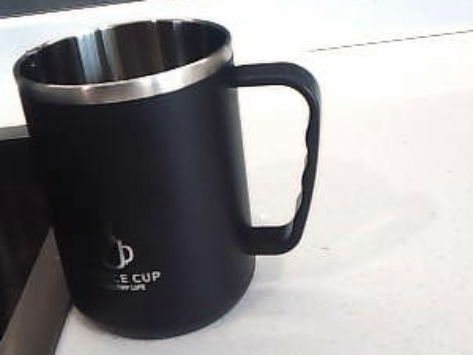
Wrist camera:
the mug at [142, 179] physical width (centimetres): 10.6
